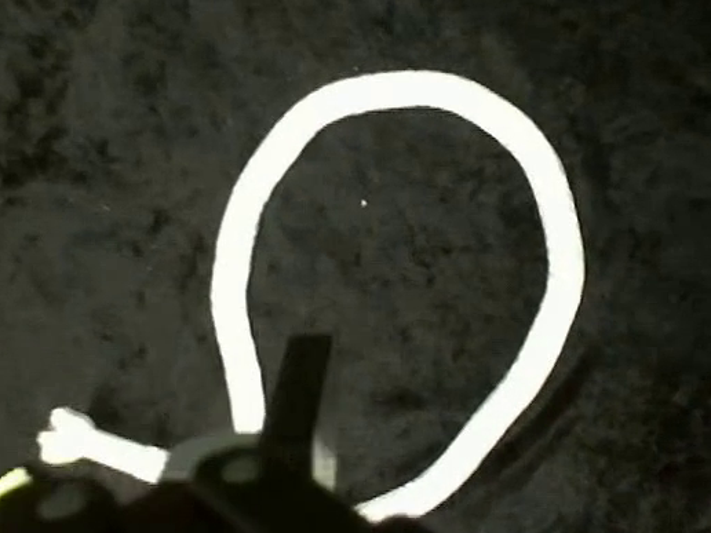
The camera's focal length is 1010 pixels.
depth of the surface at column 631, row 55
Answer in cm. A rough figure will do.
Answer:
around 38 cm
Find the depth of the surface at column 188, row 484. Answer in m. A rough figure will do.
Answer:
around 0.12 m
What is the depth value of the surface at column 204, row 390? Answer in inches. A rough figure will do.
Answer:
around 17 in
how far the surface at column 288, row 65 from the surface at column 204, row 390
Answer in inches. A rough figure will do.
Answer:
around 5 in
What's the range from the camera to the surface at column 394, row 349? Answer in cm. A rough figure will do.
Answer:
around 41 cm
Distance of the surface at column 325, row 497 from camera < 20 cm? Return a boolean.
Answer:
true
